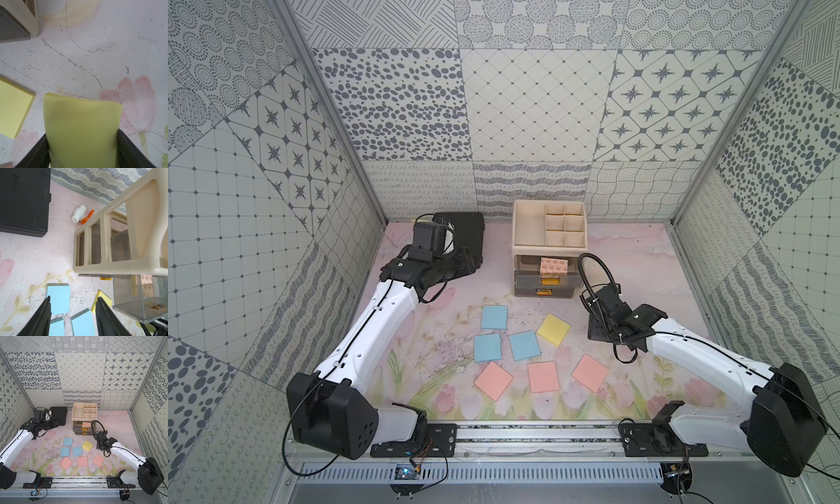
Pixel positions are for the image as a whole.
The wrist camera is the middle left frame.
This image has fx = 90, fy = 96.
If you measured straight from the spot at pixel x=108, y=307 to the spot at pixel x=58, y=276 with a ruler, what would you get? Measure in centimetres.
Around 25.9 cm, point to point.

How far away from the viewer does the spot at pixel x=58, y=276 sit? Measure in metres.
Estimated at 0.316 m.

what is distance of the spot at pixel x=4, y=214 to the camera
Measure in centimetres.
It's roughly 20.4 cm from the lens.

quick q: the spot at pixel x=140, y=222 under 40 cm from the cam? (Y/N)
Y

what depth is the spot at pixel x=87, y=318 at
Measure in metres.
The camera is 0.338 m from the spot at pixel x=87, y=318.

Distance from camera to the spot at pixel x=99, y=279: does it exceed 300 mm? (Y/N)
Y

